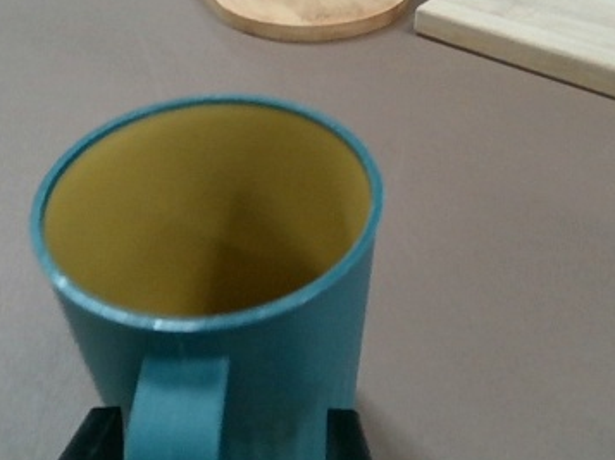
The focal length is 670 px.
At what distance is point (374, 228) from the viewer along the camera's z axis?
5.80 inches

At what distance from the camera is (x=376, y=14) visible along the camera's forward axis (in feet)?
1.38

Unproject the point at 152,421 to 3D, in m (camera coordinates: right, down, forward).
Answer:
(-0.029, 0.036, 0.125)

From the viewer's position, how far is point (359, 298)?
0.507 ft

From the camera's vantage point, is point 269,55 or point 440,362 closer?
point 440,362

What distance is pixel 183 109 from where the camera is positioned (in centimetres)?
18.3

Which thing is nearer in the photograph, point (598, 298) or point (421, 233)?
point (598, 298)

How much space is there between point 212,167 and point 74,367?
0.320 feet

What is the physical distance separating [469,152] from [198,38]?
19.4 centimetres

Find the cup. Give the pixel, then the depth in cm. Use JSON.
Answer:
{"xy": [207, 243], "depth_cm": 21.3}

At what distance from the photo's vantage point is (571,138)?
0.34m

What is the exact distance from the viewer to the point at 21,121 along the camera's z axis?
13.96 inches

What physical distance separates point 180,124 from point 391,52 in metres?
0.25

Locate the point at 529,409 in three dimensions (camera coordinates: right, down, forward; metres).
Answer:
(0.073, 0.059, 0.226)

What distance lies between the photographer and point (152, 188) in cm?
19.2

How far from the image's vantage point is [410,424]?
0.727ft

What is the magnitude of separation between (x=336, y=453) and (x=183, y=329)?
0.04m
